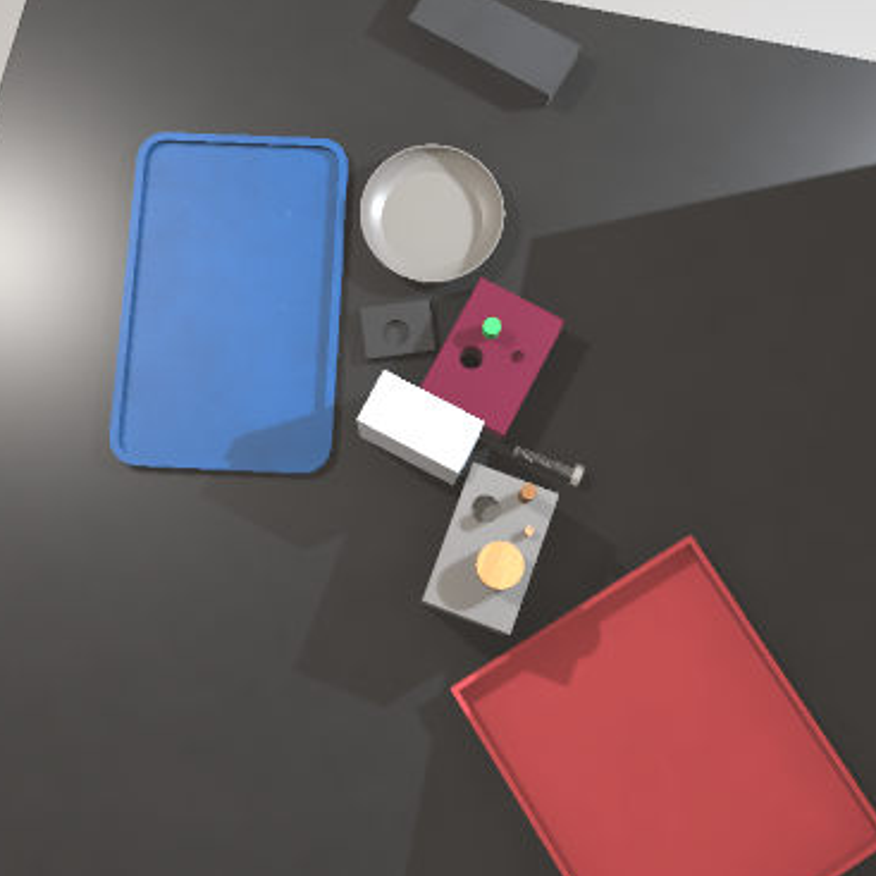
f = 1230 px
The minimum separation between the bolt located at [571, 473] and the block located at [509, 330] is 13 mm.
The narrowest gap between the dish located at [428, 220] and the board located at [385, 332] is 15 mm.
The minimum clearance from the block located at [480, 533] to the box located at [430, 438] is 6 mm.
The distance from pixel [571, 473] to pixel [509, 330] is 133 mm.
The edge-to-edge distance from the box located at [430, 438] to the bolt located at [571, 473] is 33 mm.
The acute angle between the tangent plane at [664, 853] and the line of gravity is 90 deg.
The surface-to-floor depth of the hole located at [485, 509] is 12 mm.
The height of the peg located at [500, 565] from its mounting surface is 21 mm.
